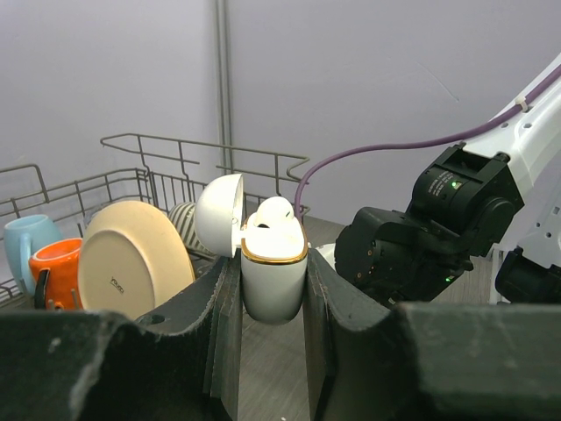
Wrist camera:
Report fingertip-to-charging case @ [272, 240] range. 34 mm
